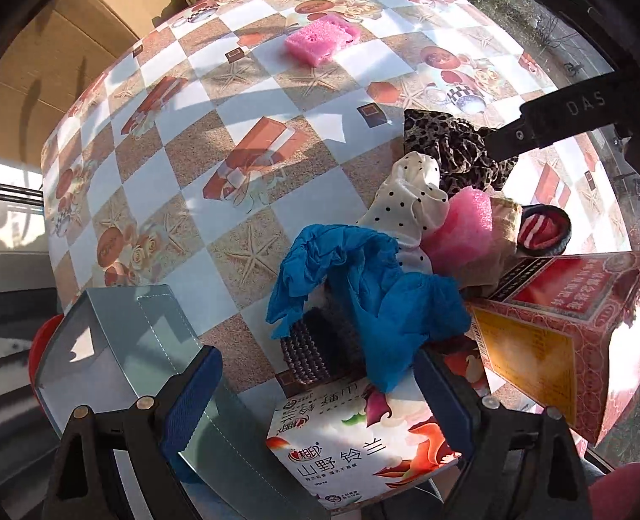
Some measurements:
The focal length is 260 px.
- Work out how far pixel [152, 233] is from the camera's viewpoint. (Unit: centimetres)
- 21.3 centimetres
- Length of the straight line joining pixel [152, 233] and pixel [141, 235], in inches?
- 0.6 inches
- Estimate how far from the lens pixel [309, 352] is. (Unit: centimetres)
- 15.0 centimetres
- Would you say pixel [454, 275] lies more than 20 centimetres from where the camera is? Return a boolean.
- False
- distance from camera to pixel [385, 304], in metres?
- 0.121 metres
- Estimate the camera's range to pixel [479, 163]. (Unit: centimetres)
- 16.3 centimetres
